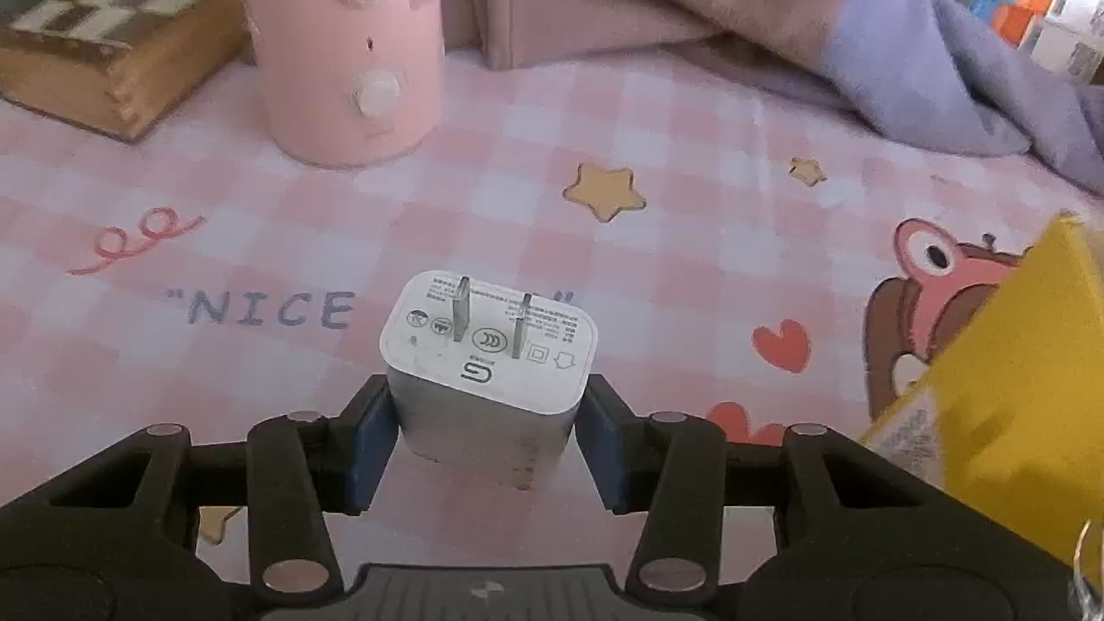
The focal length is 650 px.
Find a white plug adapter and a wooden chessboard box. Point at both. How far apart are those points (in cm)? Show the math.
White plug adapter: at (487, 364), depth ≈ 11.8 cm
Wooden chessboard box: at (125, 39), depth ≈ 27.4 cm
Difference across the image ≈ 21.6 cm
Depth difference = 27.4 − 11.8 = 15.6 cm
Total distance = √(difference across the image² + depth difference²) = √(21.6² + 15.6²) = 26.6 cm
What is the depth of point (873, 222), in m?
0.269
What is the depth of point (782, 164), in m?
0.293
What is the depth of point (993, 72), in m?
0.303
